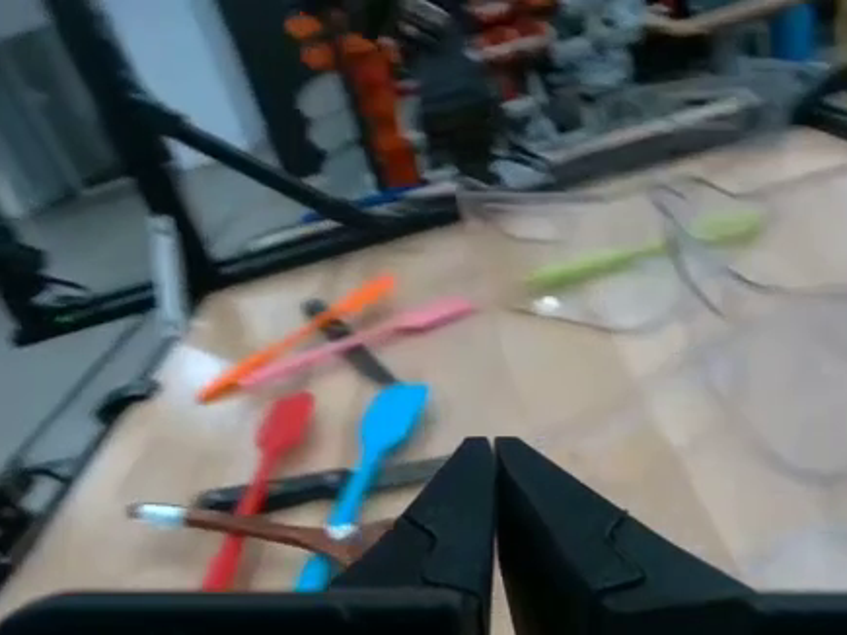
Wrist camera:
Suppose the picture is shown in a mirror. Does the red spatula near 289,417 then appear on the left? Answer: No
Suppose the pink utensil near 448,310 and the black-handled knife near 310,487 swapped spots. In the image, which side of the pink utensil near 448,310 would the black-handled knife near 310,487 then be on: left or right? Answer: Right
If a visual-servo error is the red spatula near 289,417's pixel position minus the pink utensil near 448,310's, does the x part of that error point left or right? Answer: Left
